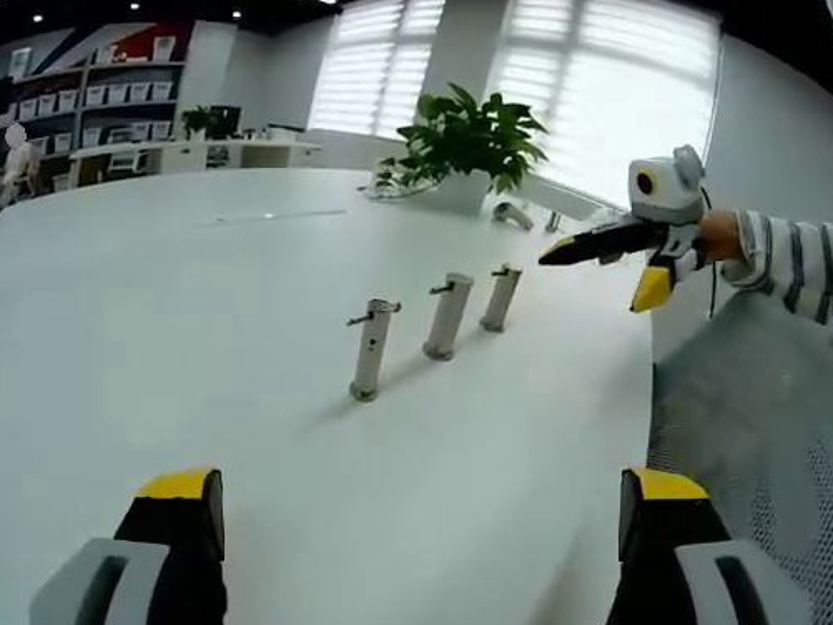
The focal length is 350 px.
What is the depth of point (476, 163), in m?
0.85
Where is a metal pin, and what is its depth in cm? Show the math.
Position in the image: (453, 293)
Opposite edges: (431, 358), (456, 273)
Apparent size = sqrt((456 - 431)^2 + (358 - 273)^2) = 89 px
Actual size ≈ 6.9 cm
Depth = focal length * actual size / apparent size = 350 * 6.9 / 89 = 27.1 cm
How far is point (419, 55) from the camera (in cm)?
260.3
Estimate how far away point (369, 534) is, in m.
0.14
